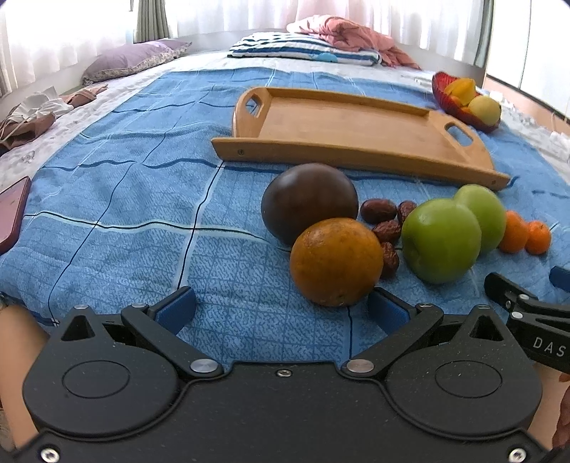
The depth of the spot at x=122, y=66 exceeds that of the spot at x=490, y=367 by 0.873 m.
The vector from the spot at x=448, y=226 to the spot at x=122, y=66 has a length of 1.388 m.
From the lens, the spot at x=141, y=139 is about 0.330 m away.
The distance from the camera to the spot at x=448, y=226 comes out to 0.142 m.
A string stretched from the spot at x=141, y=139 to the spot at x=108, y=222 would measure 0.185 m.
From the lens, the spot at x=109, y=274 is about 0.159 m away.
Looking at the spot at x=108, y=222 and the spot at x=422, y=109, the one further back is the spot at x=422, y=109.
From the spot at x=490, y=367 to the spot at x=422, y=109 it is 0.526 m.
